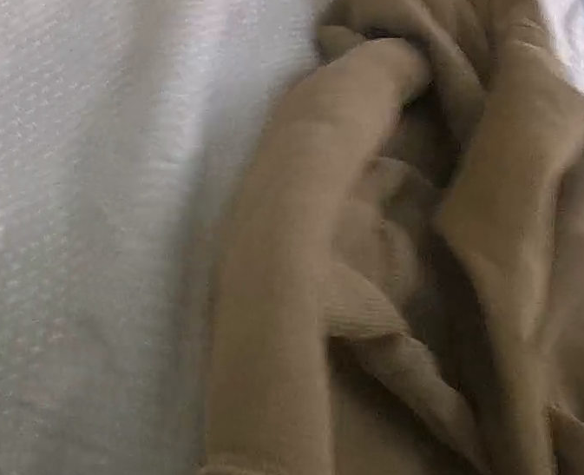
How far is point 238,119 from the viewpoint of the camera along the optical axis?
0.298 m

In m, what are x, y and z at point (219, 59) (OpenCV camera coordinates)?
(-0.035, -0.086, 0.305)

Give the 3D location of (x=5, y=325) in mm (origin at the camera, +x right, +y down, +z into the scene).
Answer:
(-94, 26, 198)

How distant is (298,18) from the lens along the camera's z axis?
37.9 cm

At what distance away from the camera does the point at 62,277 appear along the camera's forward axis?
8.54 inches

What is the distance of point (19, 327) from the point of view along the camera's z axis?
201 mm

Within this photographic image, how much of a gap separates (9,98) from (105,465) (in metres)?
0.138

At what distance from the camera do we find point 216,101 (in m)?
0.291

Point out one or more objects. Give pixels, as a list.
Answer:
- tan sweatshirt [477,221]

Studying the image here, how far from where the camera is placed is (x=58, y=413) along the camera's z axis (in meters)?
0.202

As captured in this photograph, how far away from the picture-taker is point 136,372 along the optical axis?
0.225 meters

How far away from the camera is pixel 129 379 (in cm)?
22.2
